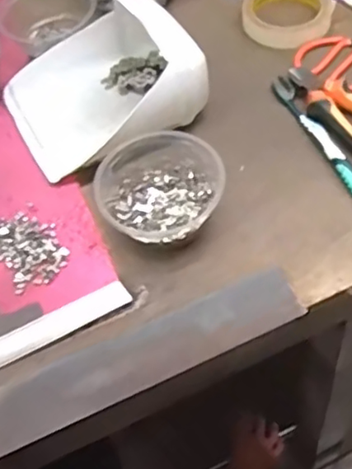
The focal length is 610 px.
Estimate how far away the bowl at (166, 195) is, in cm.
52.4
